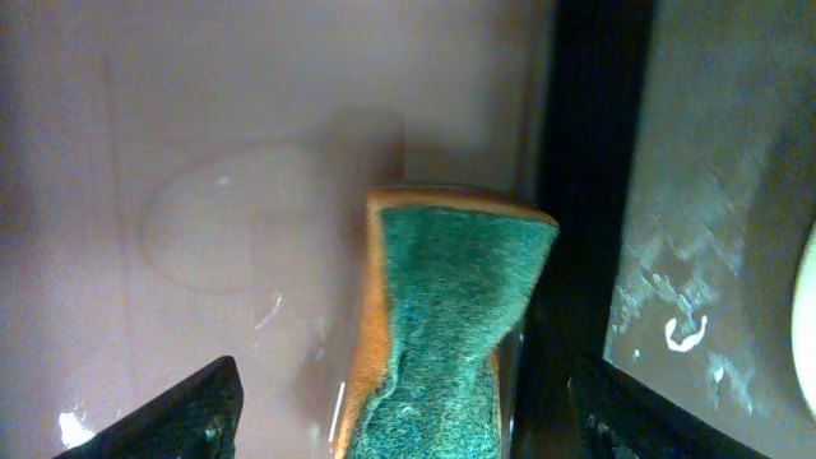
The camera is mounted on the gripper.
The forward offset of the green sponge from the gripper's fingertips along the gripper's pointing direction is 1.0 in.
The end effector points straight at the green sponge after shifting 0.6 in to the right and 0.7 in up.
